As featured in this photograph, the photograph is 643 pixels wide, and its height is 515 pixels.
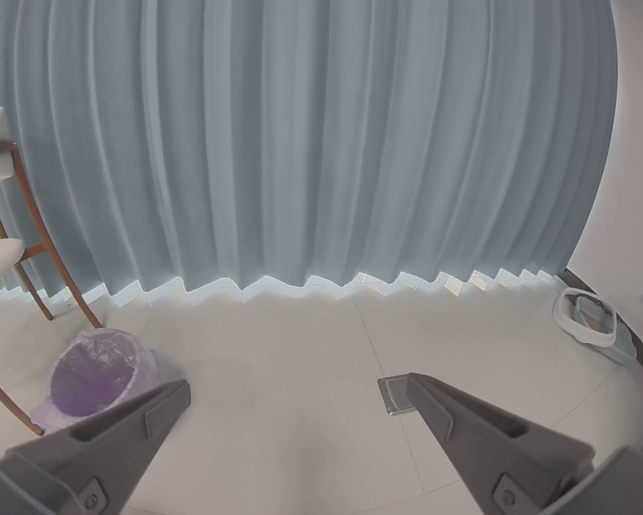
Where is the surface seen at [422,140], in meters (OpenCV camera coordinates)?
(0.342, -0.391, 0.722)

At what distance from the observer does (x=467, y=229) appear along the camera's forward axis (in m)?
0.910

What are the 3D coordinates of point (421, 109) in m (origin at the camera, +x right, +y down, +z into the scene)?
(0.328, -0.475, 0.668)

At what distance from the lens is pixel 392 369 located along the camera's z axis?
666mm

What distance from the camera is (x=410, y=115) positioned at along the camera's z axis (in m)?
0.678

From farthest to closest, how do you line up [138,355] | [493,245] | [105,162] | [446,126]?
[493,245], [446,126], [105,162], [138,355]

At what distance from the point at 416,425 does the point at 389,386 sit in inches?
5.25

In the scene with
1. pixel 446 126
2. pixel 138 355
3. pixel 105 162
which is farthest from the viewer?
pixel 446 126

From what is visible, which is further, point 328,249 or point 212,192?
point 328,249

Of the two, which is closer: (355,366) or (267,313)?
(355,366)

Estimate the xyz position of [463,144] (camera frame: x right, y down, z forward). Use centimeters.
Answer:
(50.7, -39.8, 73.0)

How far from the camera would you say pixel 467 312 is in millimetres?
910

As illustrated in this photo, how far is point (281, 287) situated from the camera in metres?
0.973

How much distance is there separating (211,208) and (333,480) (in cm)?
88.1

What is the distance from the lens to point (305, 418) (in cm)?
52.0

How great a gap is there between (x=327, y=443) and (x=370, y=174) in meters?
0.781

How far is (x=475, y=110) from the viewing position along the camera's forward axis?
2.179 ft

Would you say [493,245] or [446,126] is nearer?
[446,126]

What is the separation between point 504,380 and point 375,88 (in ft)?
3.309

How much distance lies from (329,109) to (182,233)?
62.3 cm

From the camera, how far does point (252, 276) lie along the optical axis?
91.1 centimetres

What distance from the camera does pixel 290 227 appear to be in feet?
2.653

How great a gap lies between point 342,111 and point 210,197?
1.709ft
